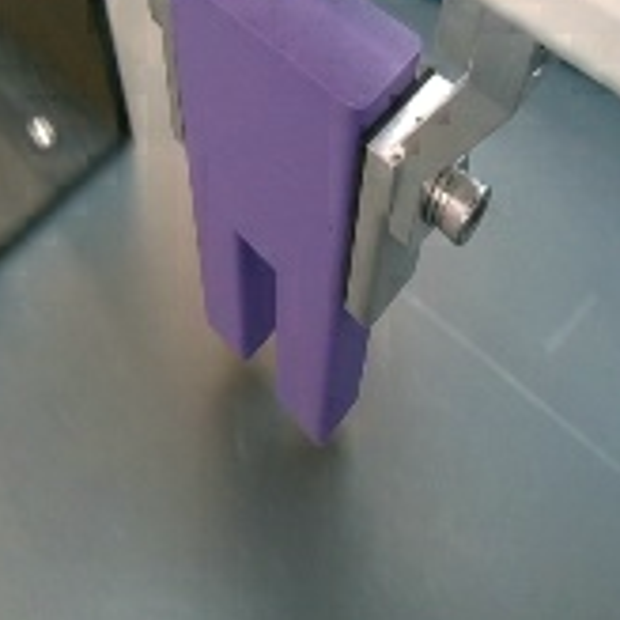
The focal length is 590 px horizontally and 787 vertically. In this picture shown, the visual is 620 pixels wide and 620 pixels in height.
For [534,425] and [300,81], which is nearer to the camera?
[300,81]

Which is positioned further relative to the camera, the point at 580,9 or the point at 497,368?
the point at 497,368

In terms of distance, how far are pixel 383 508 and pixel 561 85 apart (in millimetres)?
185

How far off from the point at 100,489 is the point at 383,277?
0.381 feet

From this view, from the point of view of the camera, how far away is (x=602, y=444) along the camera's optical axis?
20.2 cm

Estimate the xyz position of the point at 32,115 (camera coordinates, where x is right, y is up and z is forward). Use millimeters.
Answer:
(-128, 68, 261)

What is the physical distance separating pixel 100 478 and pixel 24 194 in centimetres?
10.6

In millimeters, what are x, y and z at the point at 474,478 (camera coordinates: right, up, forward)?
(52, -41, 195)

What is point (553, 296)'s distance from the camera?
0.750 feet

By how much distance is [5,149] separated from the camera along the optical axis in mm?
251

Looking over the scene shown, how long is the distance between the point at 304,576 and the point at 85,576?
0.07 metres

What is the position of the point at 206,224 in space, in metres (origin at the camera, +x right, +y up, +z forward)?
(-0.029, 0.018, 0.160)

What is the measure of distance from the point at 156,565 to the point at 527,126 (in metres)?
0.21

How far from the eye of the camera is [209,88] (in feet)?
0.42

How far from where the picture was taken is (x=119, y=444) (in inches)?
7.72

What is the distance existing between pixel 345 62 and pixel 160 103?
7.52 inches

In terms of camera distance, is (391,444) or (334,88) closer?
(334,88)

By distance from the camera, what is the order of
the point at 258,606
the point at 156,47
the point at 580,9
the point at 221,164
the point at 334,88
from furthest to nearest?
the point at 156,47 > the point at 258,606 > the point at 221,164 > the point at 334,88 > the point at 580,9

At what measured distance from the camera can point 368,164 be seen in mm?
108

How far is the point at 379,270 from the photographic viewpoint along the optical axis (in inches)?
4.79

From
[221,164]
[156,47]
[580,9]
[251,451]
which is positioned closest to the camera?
[580,9]

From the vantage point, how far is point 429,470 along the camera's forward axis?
19.6 cm

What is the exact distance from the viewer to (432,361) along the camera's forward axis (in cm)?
21.5
